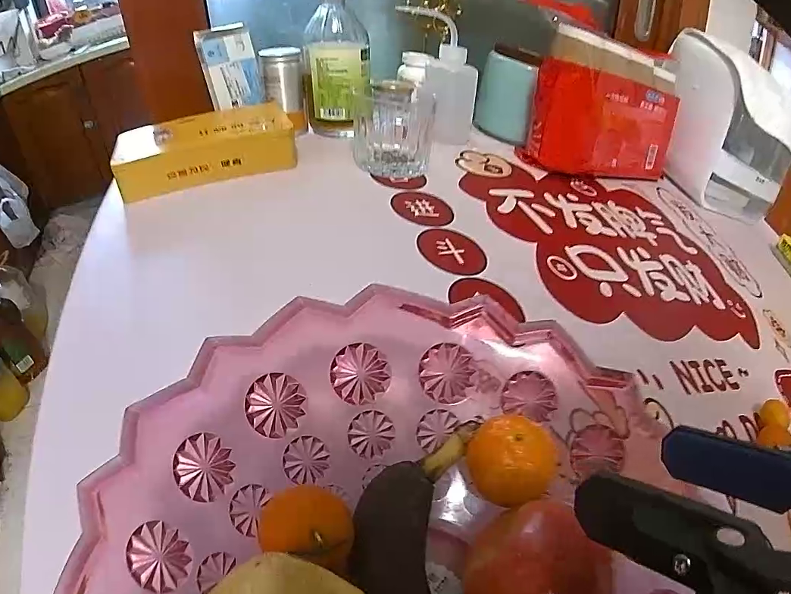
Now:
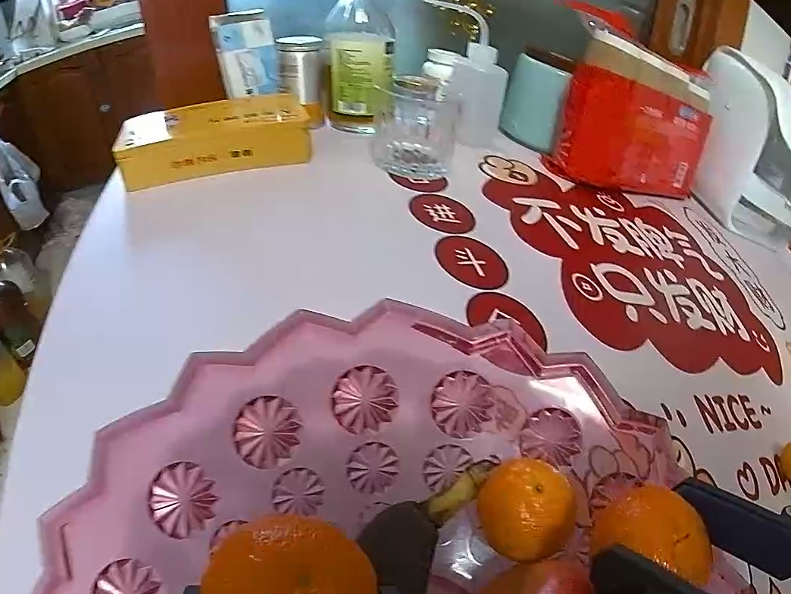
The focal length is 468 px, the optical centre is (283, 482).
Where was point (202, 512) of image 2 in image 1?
[222, 478]
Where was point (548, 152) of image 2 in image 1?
[522, 144]
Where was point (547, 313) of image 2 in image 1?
[524, 294]
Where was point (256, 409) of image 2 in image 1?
[265, 385]
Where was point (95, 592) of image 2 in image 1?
[130, 551]
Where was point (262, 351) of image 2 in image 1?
[267, 334]
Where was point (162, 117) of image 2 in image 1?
[153, 131]
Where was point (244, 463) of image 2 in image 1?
[257, 433]
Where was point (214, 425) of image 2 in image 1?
[228, 400]
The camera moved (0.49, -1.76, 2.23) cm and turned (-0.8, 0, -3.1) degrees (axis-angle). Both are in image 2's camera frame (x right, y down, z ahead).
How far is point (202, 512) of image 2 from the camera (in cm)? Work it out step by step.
Same point in image 1: (222, 478)
Lens distortion: small
Without the rotation = (222, 478) rotated by (0.8, 0, 3.1) degrees = (222, 468)
Shift in y = 468 - 512 = -44 px
Pixels from centre = 468 - 482 = -14 px
Depth = (focal length · move down - pixels from centre · move ahead) / shift = (468 · (-1.76) - (-14) · 2.23) / (-44) = (-823.68 - (-31.22)) / (-44) = -792.46 / (-44) = 18.0 cm
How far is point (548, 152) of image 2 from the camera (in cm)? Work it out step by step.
Same point in image 1: (522, 144)
Lens distortion: too large to triangulate
Depth by eye ≈ 37.9 cm
